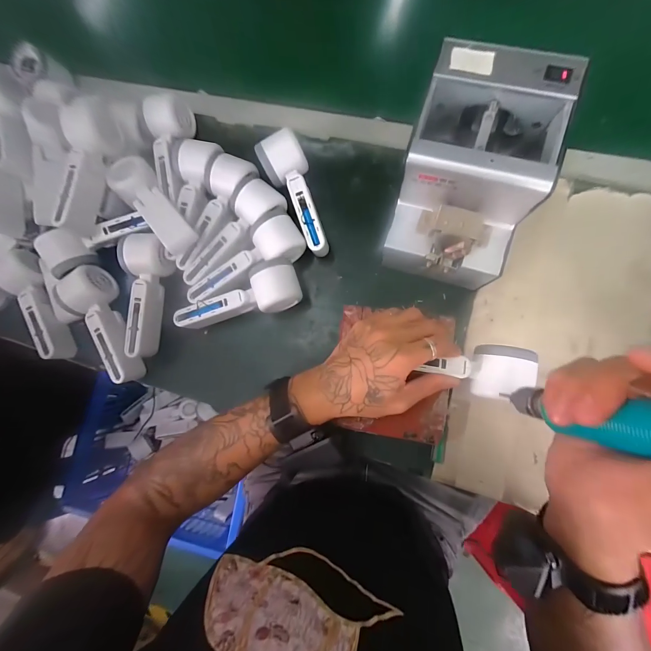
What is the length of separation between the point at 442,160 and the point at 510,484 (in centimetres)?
35.5

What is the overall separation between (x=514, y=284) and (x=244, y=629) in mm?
430

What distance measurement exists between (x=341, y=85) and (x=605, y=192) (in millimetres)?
1290

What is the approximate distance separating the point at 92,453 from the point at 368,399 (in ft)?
2.743

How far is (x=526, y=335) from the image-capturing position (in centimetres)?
37.0

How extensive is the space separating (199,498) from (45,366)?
472mm

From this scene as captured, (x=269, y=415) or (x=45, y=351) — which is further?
(x=45, y=351)

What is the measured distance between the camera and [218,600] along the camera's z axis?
0.243 metres

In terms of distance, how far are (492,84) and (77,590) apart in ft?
1.707

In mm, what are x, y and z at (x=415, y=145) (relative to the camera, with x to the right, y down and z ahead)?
(79, -157, 270)

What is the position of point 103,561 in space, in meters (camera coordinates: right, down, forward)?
(-0.180, 0.191, 0.249)

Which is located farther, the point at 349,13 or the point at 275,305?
the point at 349,13

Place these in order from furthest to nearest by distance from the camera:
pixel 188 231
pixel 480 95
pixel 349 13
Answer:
pixel 349 13, pixel 188 231, pixel 480 95

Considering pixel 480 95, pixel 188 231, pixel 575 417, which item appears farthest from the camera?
pixel 188 231

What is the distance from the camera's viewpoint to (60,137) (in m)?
0.390

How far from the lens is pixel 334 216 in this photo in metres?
0.422

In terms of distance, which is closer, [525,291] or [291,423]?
[291,423]

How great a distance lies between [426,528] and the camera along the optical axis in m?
0.469

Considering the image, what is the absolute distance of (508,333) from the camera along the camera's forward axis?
37.3 cm

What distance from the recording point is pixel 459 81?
0.275 metres

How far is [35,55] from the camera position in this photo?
44.3 centimetres

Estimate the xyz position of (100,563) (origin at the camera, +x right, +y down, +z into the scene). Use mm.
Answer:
(-181, 192, 248)

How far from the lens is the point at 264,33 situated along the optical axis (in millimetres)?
1135
